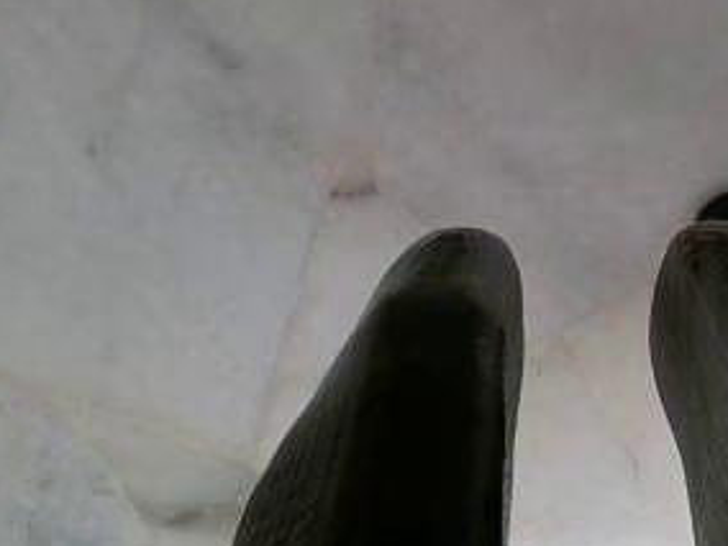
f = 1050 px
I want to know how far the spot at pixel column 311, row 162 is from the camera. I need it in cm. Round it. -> 72 centimetres
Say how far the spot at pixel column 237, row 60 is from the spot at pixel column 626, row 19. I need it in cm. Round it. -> 26 centimetres
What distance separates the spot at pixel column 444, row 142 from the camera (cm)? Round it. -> 69 centimetres
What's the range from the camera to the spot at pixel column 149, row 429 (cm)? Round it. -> 77 centimetres
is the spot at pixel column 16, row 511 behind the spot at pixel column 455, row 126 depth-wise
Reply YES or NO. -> YES
